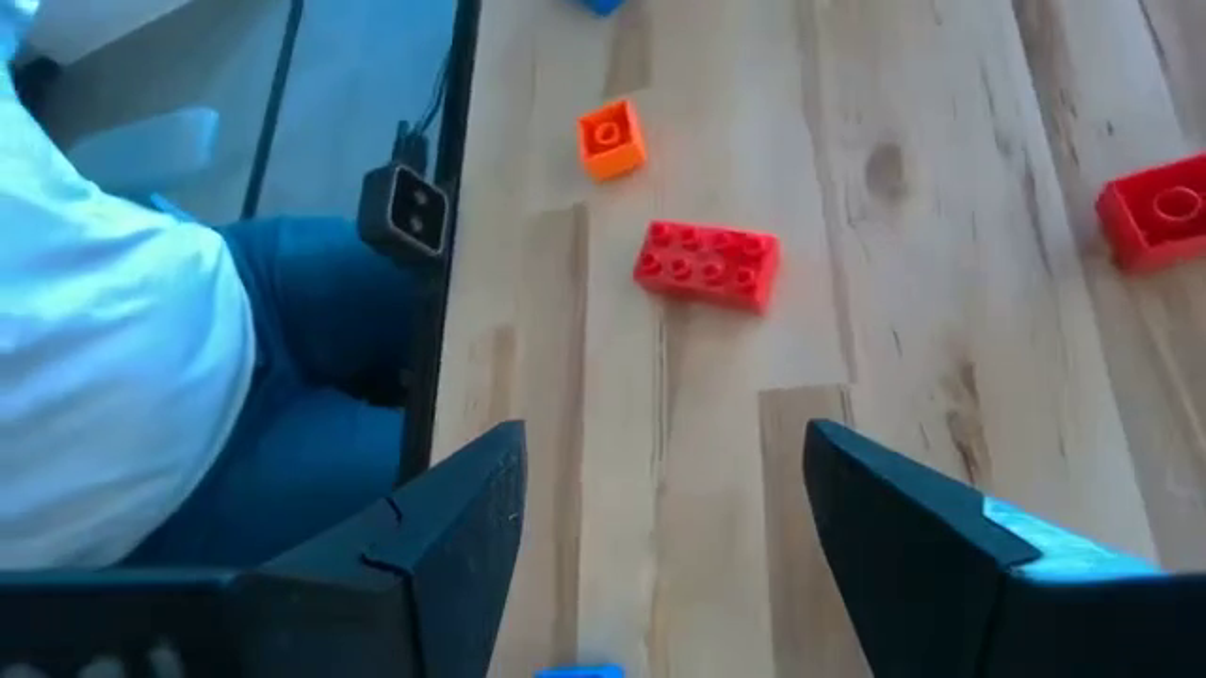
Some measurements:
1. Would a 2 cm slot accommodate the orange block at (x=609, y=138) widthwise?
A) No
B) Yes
A
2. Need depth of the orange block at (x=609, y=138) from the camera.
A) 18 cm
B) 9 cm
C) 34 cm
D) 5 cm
C
